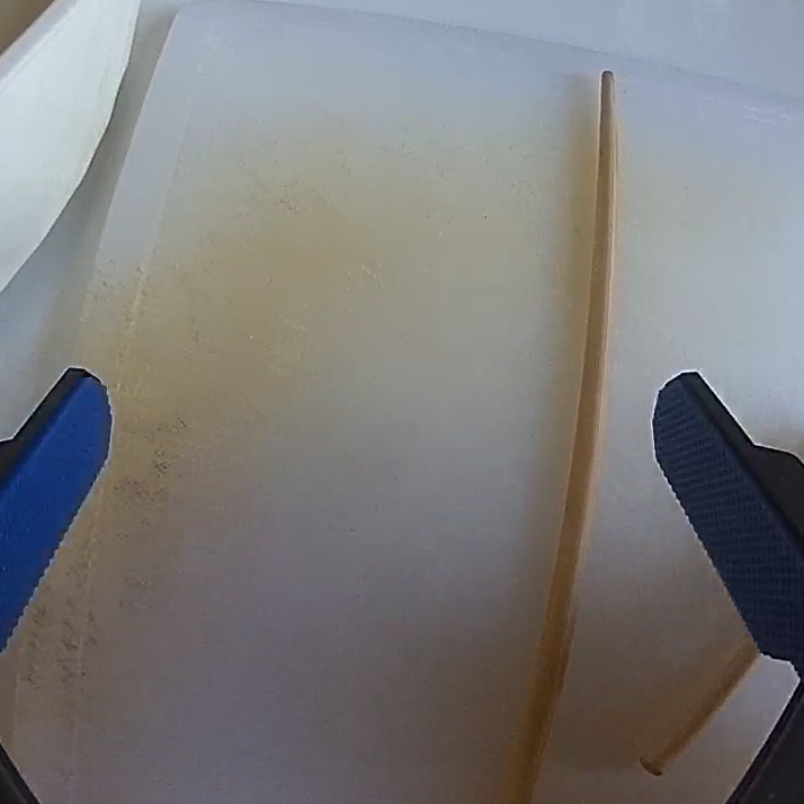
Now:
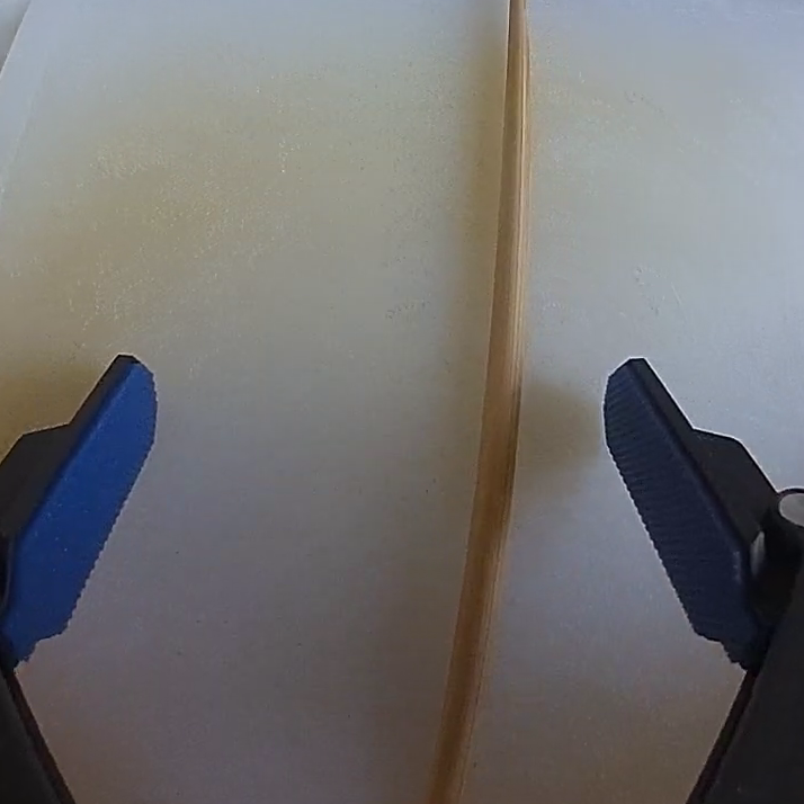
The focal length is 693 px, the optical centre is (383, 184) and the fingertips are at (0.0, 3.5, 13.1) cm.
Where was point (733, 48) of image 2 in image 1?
[766, 156]
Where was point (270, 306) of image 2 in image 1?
[395, 339]
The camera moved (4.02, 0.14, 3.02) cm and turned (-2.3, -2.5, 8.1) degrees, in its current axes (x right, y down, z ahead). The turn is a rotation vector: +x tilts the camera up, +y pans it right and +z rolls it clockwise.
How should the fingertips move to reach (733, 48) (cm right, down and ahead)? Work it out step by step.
In image 1: (766, 156)
Lens distortion: too large to triangulate
Depth by eye ≈ 18.6 cm
Right of the camera ≈ 10.5 cm
Down from the camera ≈ -4.1 cm
Offset = (right, down, depth) - fingertips = (10.5, -4.1, 18.6) - (0.0, 3.5, 13.1) = (10.5, -7.6, 5.5) cm
Between the fingers? no
